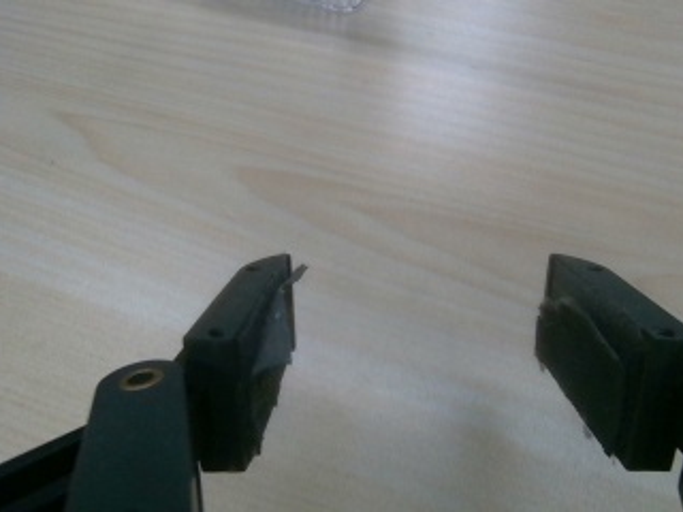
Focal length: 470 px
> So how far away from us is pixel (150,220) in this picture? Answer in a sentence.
Pixel (150,220) sits about 175 millimeters away.
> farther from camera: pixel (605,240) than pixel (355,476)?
yes
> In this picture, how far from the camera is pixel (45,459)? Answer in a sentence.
That's 65 millimeters.
